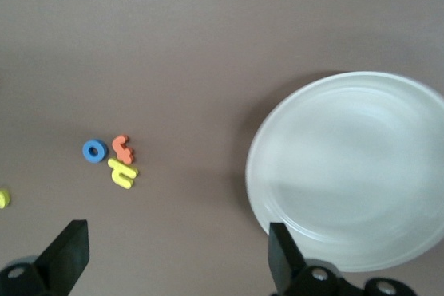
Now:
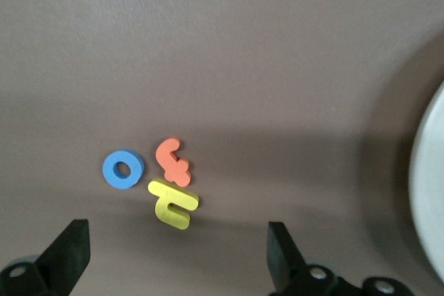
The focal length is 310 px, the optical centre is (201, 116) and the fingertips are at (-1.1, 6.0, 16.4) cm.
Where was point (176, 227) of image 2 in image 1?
[123, 187]
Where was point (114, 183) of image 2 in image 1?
[89, 159]
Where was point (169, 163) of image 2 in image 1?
[120, 150]
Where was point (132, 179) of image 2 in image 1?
[99, 157]
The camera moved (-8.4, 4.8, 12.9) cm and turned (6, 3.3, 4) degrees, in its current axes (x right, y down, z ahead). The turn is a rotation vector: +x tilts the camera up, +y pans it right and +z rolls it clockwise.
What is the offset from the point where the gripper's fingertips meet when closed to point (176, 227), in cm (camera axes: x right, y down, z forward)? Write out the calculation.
In image 1: (123, 187)
Lens distortion: small
With the camera's turn undone = (123, 187) rotated by (-6, -3.3, -4) degrees = (108, 230)
Shift in x = 108 − 176 = -68 px
Pixels from centre = 108 − 201 = -93 px
Depth = (focal length × move right − pixels from centre × move ahead) ÷ shift = (310 × (-8.4) − (-93) × 12.9) ÷ (-68) = (-2604 − (-1199.7)) ÷ (-68) = -1404.3 ÷ (-68) = 20.7 cm
Right of the camera = (x − centre x) × depth ÷ focal length = (176 − 201) × 20.7 ÷ 310 = -1.7 cm
Down from the camera = (y − centre y) × depth ÷ focal length = (227 − 116) × 20.7 ÷ 310 = 7.4 cm
From the fingertips = (right, down, depth) − fingertips = (-1.7, 7.4, 20.7) − (-1.1, 6.0, 16.4) = (-0.6, 1.4, 4.3) cm
If I closed now, would that point be between the fingertips? no
